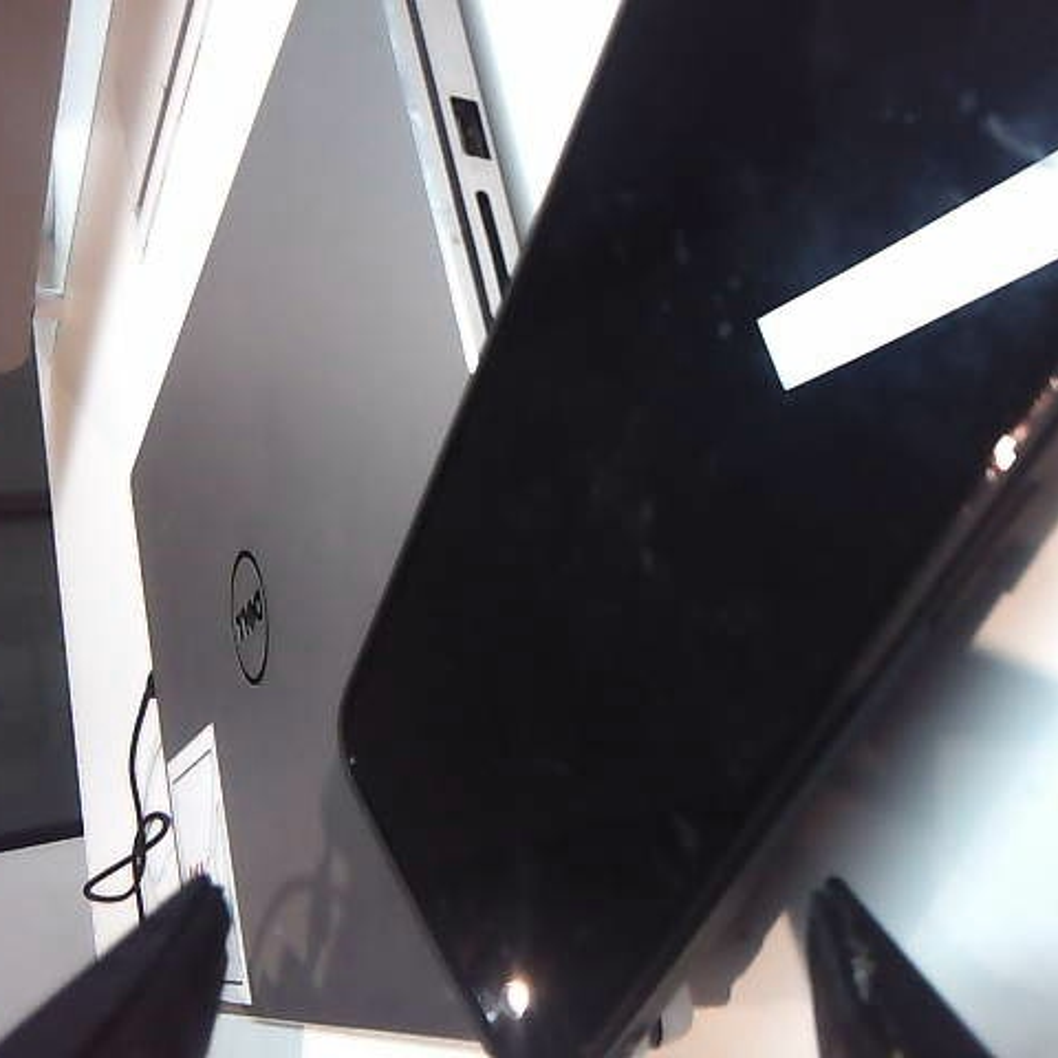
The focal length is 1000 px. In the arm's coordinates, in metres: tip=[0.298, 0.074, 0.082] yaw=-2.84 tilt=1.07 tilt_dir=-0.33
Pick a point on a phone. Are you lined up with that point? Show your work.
Phone: pixel (865, 258)
Going straight down, the gripper lands at: (777, 857)
Offset right in the picture ≈ 0.011 m
Offset up in the picture ≈ 0.066 m
Picture right, in the arm's axes = (cos(yaw), sin(yaw)) = (cos(-2.84), sin(-2.84)) = (-0.955, -0.297)
Picture up, in the arm's axes = (-sin(yaw), cos(yaw)) = (0.297, -0.955)
Move = offset right · picture right + offset up · picture up = 0.011 · (-0.955, -0.297) + 0.066 · (0.297, -0.955) = (0.009, -0.066) m
Target = tip + move = (0.298, 0.074) + (0.009, -0.066) = (0.307, 0.008) m
Length of the move = √(0.009² + (-0.066)²) = 0.067 m
Lined up (within 0.02 m)? 0.067 ≥ 0.02, so no
